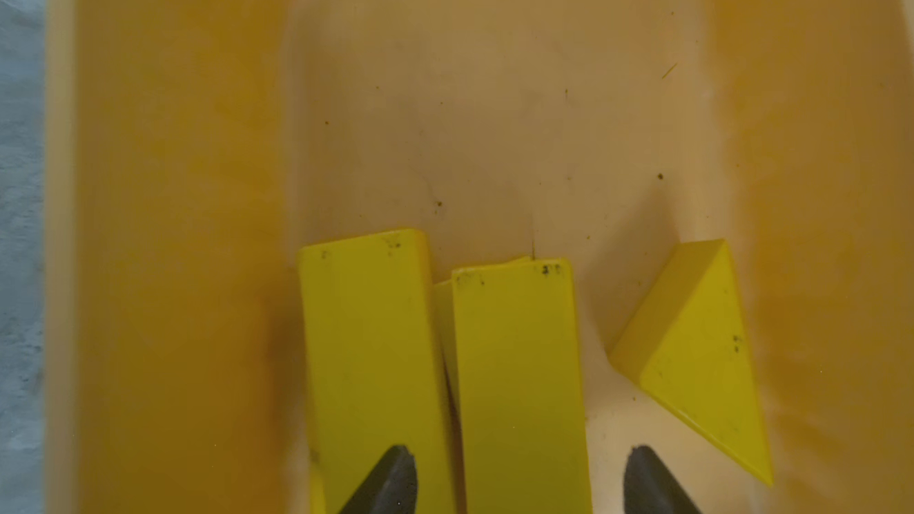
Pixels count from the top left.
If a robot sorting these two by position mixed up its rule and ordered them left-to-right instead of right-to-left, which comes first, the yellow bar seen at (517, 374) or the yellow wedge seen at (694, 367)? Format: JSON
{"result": "the yellow bar"}
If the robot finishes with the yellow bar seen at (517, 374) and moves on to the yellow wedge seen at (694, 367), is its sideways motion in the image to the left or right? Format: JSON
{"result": "right"}
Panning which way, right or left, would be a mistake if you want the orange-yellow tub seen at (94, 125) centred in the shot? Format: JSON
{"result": "right"}
